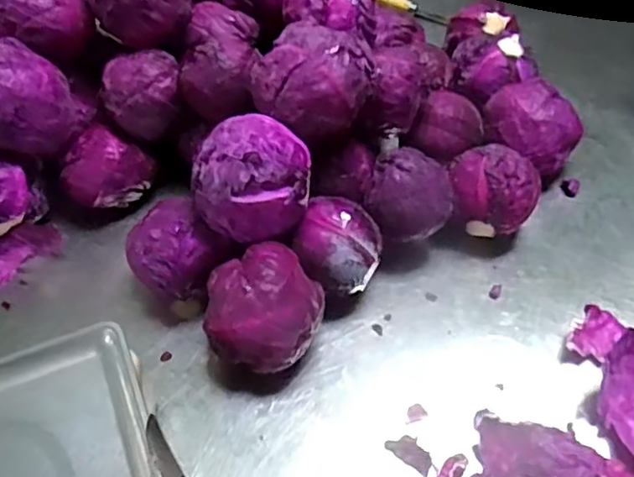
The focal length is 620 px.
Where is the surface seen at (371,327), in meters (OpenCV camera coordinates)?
(0.056, 0.092, 0.646)

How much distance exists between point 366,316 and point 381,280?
54 mm

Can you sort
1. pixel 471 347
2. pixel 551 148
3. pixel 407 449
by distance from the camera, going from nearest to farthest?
1. pixel 407 449
2. pixel 471 347
3. pixel 551 148

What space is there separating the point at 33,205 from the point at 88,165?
8.1cm

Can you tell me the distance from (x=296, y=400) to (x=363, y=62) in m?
0.332

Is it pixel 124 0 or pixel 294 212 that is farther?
pixel 124 0

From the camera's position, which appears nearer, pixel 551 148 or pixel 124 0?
pixel 124 0

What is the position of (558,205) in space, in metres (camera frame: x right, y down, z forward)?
(0.295, -0.040, 0.759)

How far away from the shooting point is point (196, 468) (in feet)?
1.787

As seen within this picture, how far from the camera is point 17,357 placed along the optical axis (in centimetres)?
49.7

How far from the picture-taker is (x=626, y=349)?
55.6 centimetres

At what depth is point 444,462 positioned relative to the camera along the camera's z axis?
0.533m

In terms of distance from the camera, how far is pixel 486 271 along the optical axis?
0.684 metres

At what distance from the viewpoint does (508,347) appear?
2.023 feet

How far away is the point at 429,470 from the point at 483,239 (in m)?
0.268

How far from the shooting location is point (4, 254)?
708 mm

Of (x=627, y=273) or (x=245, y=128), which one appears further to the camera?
(x=627, y=273)

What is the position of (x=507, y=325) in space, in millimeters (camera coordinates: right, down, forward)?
(195, 89, 634)

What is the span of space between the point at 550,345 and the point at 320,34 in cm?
37.9

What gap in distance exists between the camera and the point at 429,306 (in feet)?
2.160

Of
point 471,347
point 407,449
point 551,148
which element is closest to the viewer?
point 407,449

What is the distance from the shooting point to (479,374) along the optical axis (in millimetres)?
596

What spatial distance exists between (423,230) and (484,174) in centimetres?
8.7
